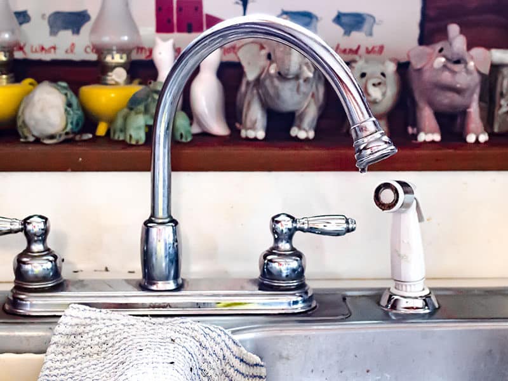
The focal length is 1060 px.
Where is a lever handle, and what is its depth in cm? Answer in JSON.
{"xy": [291, 258], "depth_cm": 91.3}
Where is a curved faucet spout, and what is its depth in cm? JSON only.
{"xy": [170, 97], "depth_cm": 87.1}
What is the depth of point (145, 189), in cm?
99.1
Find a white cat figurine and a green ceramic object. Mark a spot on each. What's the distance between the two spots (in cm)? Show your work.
White cat figurine: at (208, 98), depth ≈ 102.4 cm
Green ceramic object: at (144, 117), depth ≈ 99.7 cm
Offset across the image ≈ 6.3 cm
Depth offset = 102.4 - 99.7 = 2.7 cm
Straight-line distance = sqrt(offset across the image^2 + depth offset^2) = sqrt(6.3^2 + 2.7^2) = 6.9 cm
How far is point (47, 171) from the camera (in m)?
0.985
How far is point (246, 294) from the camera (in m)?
0.912
